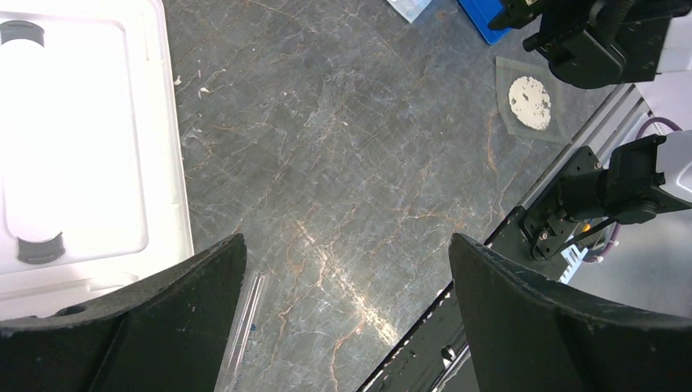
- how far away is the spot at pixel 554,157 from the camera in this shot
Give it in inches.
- Close to 20.5 in.
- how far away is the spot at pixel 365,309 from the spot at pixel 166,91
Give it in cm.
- I get 28.9 cm.
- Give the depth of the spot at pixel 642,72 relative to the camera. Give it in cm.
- I'd estimate 23.5 cm.
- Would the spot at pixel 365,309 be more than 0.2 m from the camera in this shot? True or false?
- true
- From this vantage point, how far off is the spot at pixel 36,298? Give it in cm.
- It's roughly 26.7 cm from the lens.
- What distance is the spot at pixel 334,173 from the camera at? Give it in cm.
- The camera is 38.4 cm from the spot at pixel 334,173.
